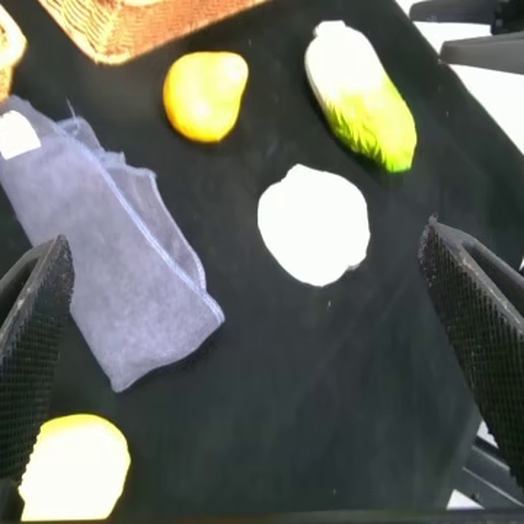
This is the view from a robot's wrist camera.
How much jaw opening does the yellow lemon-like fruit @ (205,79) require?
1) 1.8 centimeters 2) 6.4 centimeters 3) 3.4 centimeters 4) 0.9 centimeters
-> 2) 6.4 centimeters
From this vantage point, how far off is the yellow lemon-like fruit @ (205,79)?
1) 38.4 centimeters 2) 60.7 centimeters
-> 1) 38.4 centimeters
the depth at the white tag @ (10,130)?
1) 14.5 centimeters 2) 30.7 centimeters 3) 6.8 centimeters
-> 2) 30.7 centimeters
